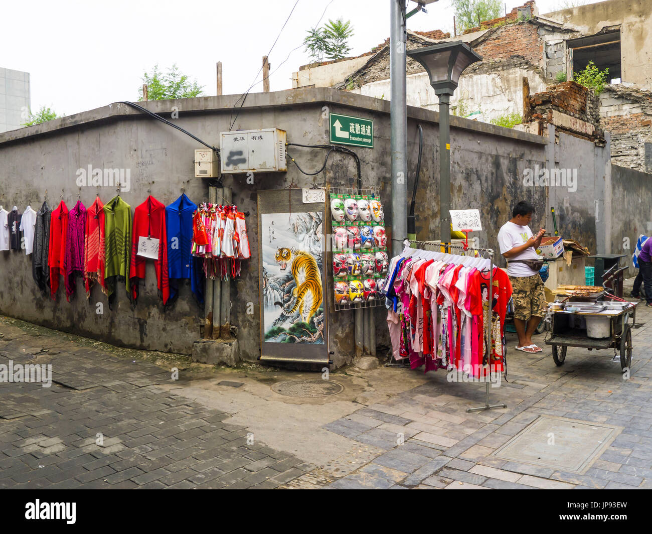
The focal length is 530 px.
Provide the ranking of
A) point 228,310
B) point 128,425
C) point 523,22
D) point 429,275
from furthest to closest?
1. point 523,22
2. point 228,310
3. point 429,275
4. point 128,425

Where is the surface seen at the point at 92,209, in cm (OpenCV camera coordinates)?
(-365, -91, 837)

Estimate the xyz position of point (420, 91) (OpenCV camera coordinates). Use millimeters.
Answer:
(3775, -6999, 21344)

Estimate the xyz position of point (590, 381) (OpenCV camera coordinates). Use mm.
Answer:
(3322, 1433, 6711)

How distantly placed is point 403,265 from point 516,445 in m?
2.66

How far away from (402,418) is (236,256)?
3.09 metres

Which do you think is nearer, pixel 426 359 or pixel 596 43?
pixel 426 359

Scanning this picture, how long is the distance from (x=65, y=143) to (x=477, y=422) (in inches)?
311

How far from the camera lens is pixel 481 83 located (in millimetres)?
20047

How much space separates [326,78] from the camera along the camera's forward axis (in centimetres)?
3055

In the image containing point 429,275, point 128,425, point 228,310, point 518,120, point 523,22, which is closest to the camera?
point 128,425

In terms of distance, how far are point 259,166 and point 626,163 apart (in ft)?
61.2

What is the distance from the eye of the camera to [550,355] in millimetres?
8109

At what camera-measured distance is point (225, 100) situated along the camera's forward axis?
7234 millimetres

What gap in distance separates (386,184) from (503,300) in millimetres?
2728

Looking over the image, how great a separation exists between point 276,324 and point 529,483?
392 cm

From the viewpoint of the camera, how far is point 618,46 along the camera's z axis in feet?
78.3

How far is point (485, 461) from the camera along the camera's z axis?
4.48 metres

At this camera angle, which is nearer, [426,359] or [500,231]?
[426,359]

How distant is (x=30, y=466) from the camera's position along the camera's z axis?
165 inches

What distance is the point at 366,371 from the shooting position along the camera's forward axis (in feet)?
23.6

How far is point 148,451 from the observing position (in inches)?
178

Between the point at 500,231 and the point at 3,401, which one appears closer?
the point at 3,401
